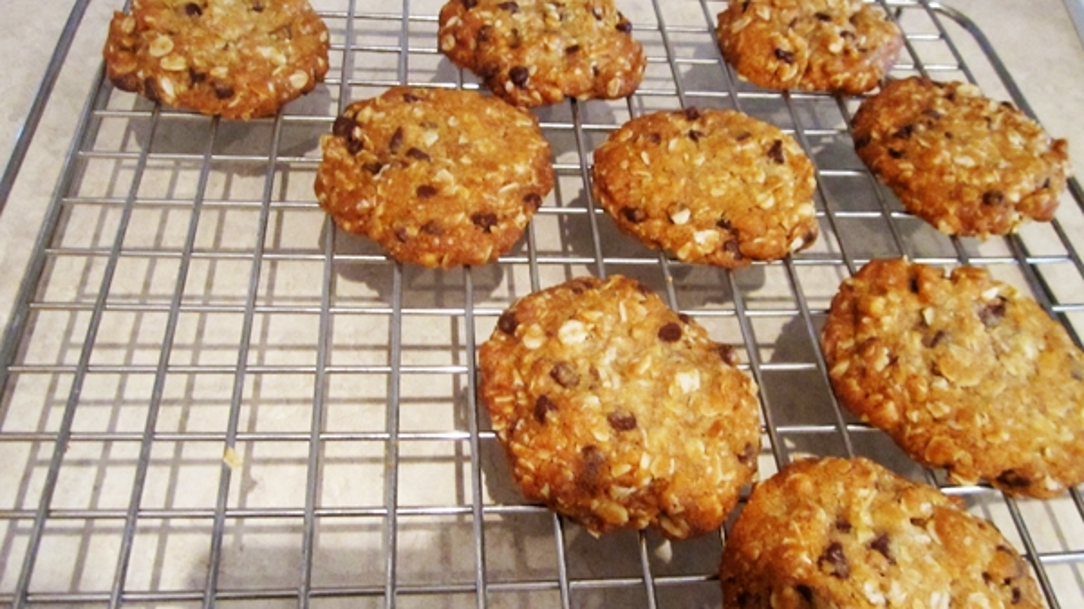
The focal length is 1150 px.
the cookie at column 620, row 407 camera depth: 0.279 m
the point at column 833, row 481–the cookie at column 620, row 407 distance: 0.054 m
distance from the point at column 842, row 351 to the point at column 866, row 326: 0.009 m
the point at column 866, row 326 z-depth: 0.307 m
depth of the point at column 524, row 178: 0.327 m
depth of the point at column 842, row 351: 0.307 m
